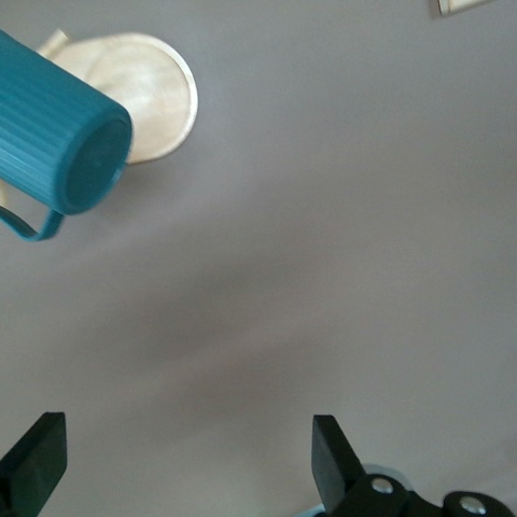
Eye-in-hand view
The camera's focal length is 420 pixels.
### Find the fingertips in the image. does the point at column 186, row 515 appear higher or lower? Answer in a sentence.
In the image, the point at column 186, row 515 appears lower than the fingertips.

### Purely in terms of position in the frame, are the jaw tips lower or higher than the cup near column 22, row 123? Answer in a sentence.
The jaw tips are lower in the frame.

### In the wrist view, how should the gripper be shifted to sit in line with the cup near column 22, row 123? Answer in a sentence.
To aim the arm at the cup near column 22, row 123, jog it 9.8 cm to the left and 13.3 cm up.

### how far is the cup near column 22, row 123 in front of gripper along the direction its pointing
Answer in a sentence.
Only counting the approach direction, the cup near column 22, row 123 is forward of the fingertip plane by 7.7 cm.

